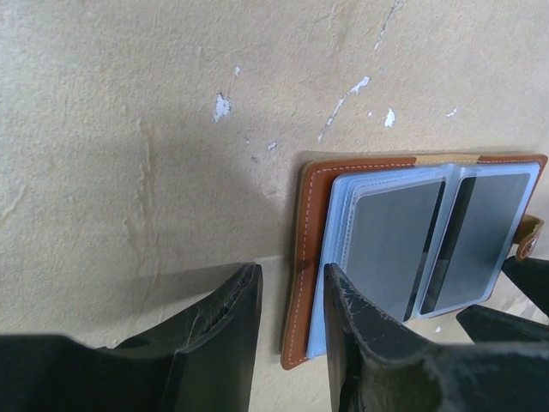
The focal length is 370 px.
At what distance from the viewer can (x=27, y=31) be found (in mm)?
94

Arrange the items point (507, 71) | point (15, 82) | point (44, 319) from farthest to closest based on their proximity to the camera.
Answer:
1. point (507, 71)
2. point (44, 319)
3. point (15, 82)

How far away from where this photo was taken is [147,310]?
5.52 inches

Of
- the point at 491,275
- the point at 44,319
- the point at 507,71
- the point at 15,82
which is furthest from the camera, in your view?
the point at 491,275

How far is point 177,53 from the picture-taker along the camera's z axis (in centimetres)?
10.9

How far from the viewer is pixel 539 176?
0.676ft

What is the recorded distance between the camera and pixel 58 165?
0.358 feet

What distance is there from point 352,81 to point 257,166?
0.048m

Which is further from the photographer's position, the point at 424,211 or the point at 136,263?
the point at 424,211

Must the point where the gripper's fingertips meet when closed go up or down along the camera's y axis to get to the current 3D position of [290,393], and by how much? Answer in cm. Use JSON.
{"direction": "down", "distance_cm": 7.6}

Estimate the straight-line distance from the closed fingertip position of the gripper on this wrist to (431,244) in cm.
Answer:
7.9

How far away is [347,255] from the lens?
0.158 m

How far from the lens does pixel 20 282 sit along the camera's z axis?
118 mm

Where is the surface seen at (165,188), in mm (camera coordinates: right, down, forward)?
(-35, -6, 124)

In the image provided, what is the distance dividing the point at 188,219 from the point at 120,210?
0.022m

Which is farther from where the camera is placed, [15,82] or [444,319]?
[444,319]

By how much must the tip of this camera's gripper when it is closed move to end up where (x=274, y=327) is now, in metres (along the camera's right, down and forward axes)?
(-0.007, 0.030, 0.024)

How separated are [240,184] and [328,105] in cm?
4.4

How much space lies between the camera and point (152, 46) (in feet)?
0.347

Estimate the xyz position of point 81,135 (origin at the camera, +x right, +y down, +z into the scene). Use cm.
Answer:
(-5.4, -2.0, 10.8)

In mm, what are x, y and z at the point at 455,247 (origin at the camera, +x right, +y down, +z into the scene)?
(97, 22, 189)

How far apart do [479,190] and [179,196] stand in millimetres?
144

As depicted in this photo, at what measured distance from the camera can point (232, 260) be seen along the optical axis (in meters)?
0.147

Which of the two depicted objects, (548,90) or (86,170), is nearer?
(86,170)

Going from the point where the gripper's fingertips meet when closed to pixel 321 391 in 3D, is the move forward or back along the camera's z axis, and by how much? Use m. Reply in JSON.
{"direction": "forward", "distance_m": 0.063}

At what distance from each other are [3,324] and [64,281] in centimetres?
2.1

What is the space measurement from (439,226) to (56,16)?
0.168 m
